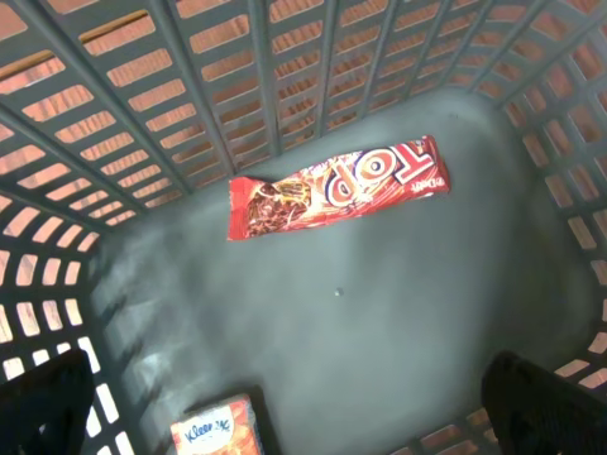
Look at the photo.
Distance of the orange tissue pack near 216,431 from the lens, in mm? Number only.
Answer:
272
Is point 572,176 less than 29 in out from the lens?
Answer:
yes
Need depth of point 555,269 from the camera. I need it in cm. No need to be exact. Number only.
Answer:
32
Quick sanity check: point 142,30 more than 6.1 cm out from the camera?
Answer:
yes
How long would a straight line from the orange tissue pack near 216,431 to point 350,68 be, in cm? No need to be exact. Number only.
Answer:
25
